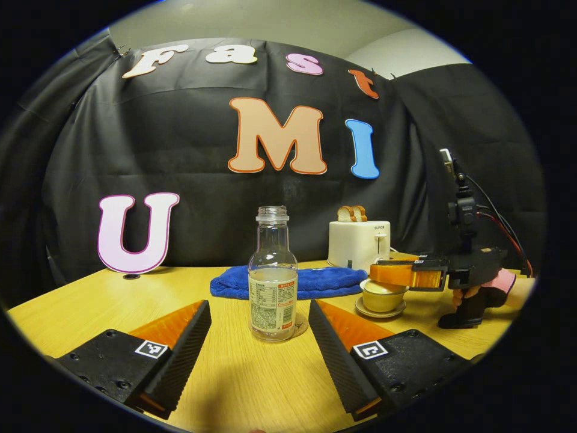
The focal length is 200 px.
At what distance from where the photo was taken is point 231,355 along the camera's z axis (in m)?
0.158

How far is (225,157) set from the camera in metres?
0.563

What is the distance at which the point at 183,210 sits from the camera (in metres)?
0.533

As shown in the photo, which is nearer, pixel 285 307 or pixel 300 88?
pixel 285 307

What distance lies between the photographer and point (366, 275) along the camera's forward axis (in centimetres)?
37.1

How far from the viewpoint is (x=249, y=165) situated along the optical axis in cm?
58.5

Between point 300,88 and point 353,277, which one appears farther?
point 300,88

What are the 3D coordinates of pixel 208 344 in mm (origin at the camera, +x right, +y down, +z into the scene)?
(-92, 182, 175)

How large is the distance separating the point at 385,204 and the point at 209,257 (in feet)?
2.359

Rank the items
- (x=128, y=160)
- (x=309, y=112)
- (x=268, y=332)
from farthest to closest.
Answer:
(x=309, y=112) → (x=128, y=160) → (x=268, y=332)

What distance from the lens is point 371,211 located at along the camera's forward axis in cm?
72.6

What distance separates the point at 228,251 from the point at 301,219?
270 mm

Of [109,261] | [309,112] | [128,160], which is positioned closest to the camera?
[109,261]

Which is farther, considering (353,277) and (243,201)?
(243,201)

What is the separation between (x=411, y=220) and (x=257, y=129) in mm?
798

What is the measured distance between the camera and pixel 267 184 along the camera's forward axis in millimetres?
611

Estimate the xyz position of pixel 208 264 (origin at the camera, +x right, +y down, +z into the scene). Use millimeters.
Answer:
(-255, 179, 563)

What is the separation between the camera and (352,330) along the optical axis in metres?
0.095

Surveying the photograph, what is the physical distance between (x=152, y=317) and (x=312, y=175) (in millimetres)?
640

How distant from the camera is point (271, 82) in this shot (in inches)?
24.30

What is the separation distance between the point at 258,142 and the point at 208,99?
0.278 m

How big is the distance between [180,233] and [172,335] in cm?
53.5

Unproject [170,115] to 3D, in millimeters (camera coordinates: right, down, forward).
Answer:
(-397, -414, 496)
